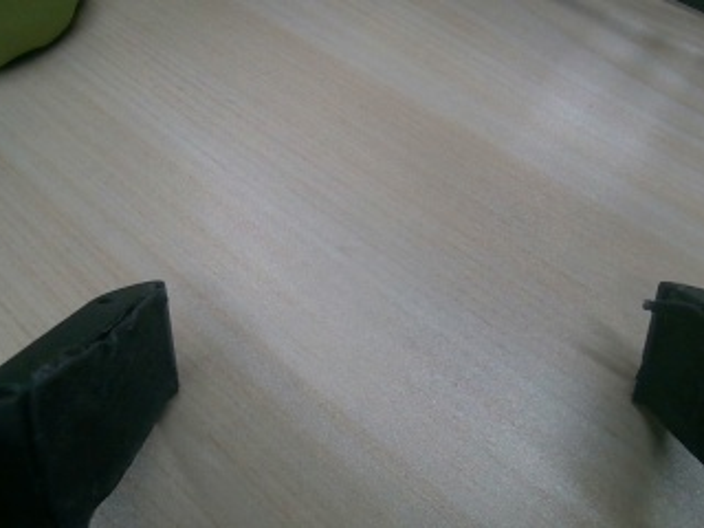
Q1. Which of these two is further from the camera: the point at (194, 27), the point at (196, 324)?
A1. point at (194, 27)

Q2. From this vantage point, how far off is the point at (634, 394), in cm?
A2. 9.5

Q3. how far behind the point at (326, 482), depth-wise, is the point at (157, 249), in cm?
A3. 2.3

